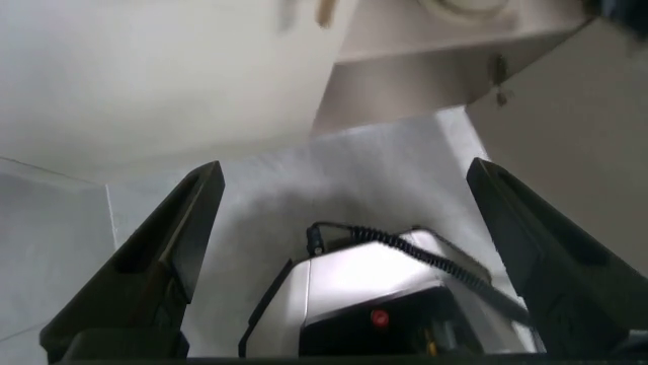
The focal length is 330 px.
Say the depth of the surface at 191,35. Tell me briefly.
Roughly 25.1 cm from the viewpoint.
Say the depth of the surface at 641,227. Tell me briefly.
Roughly 49.3 cm from the viewpoint.
Say the depth of the surface at 112,75. Tell me briefly.
Roughly 27.9 cm from the viewpoint.
Say the depth of the surface at 81,158. Tell me briefly.
Roughly 46.0 cm from the viewpoint.
